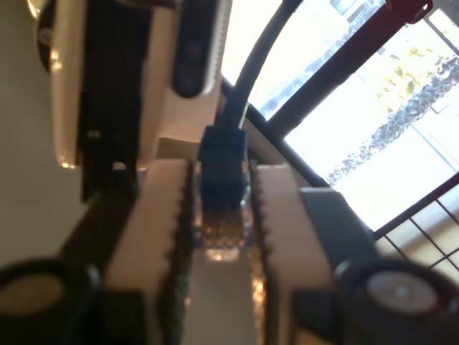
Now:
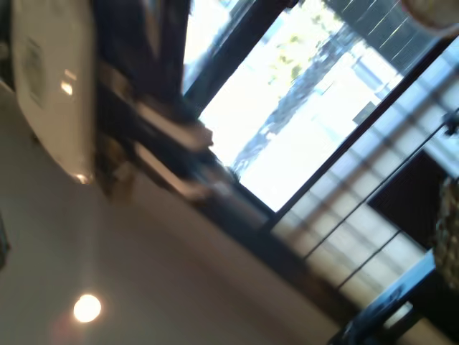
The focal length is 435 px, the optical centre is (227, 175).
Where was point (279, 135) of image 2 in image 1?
[384, 150]
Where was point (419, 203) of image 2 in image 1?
out of view
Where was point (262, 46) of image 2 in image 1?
[377, 57]
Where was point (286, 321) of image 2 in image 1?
out of view
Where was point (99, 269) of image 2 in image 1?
hidden
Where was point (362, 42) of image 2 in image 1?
out of view
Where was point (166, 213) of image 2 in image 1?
hidden
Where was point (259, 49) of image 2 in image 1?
[373, 60]
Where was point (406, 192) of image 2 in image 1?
out of view
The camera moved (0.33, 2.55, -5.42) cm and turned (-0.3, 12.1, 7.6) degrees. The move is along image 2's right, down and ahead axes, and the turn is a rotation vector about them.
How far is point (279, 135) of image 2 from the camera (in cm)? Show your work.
Match in image 1: (384, 150)
Lens distortion: small
Corrected for the turn = (384, 150) rotated by (0.3, -12.1, -7.6) degrees = (282, 135)
Parallax in x = 282 - 279 = 3 px, too small to triangulate
Estimated depth ≈ 288.4 cm
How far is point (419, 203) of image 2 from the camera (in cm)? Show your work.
Match in image 1: out of view, so can't triangulate
Estimated depth ≈ 229.9 cm
